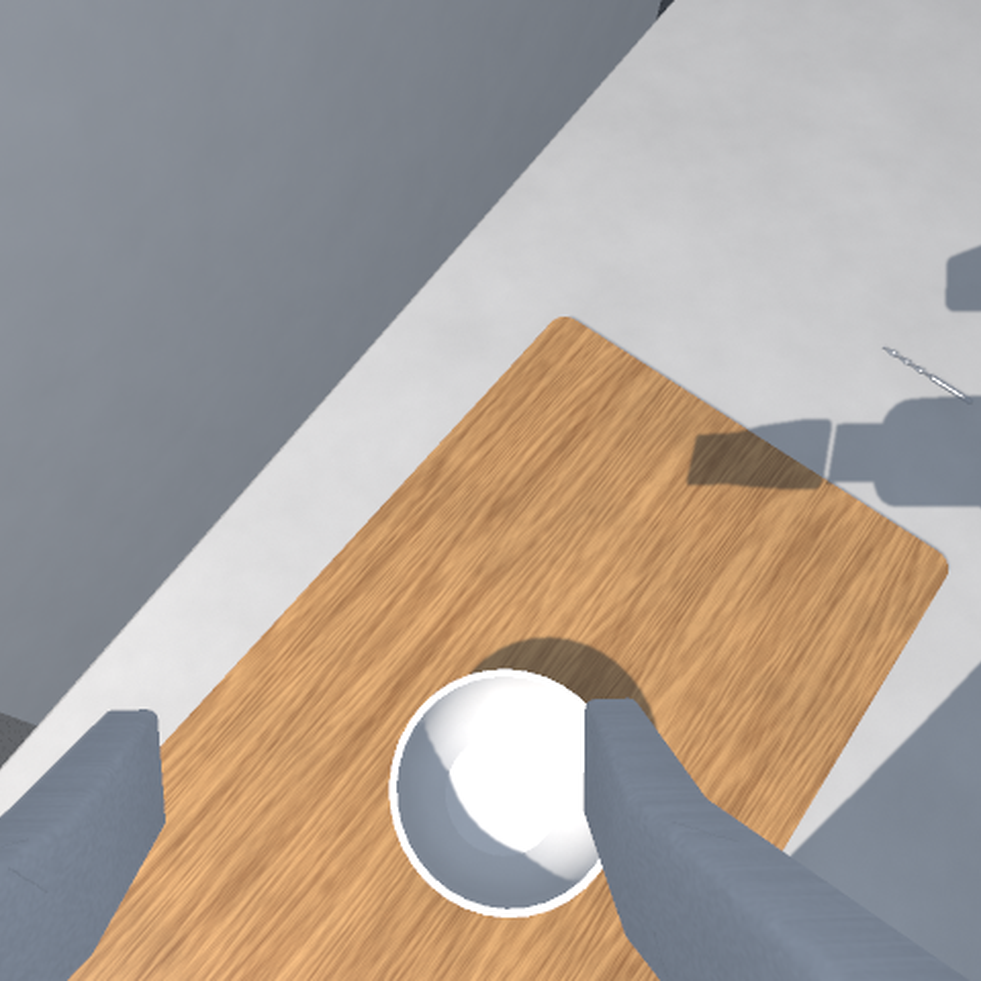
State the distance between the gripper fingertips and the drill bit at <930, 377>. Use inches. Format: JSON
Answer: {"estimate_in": 18}
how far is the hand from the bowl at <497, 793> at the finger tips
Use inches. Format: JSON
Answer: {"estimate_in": 10}
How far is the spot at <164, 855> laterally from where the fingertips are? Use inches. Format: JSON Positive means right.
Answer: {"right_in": -4}
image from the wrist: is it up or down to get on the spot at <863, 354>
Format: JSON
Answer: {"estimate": "up"}
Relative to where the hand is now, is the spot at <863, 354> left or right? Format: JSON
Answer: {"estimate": "right"}
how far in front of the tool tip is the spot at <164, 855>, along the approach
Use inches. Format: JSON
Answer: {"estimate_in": 8}
